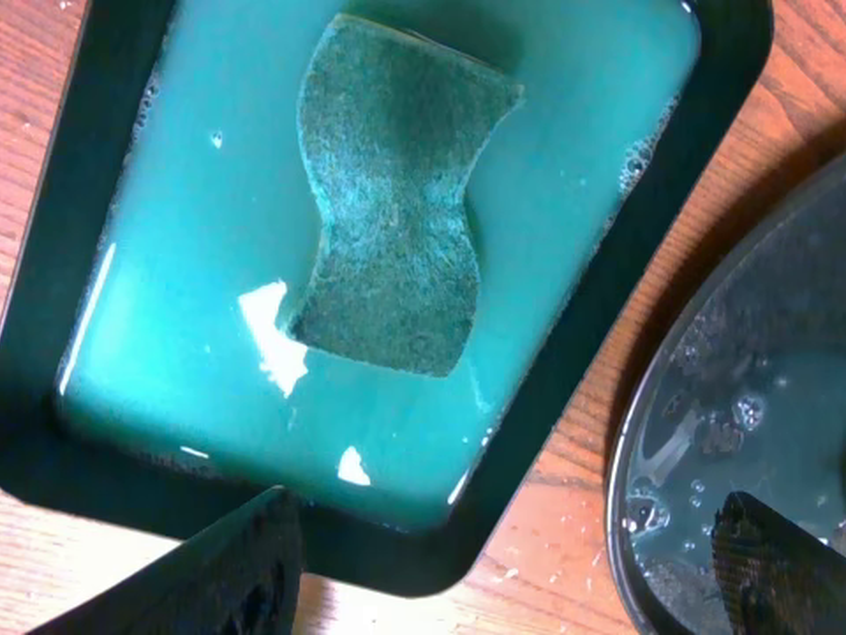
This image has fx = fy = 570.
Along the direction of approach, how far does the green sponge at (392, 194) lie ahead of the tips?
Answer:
12.9 cm
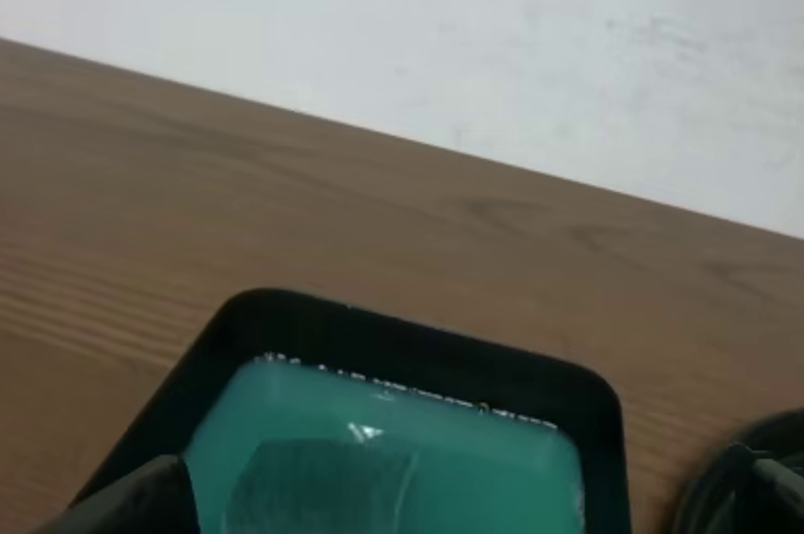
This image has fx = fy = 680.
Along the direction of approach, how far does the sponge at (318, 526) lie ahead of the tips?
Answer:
9.9 cm
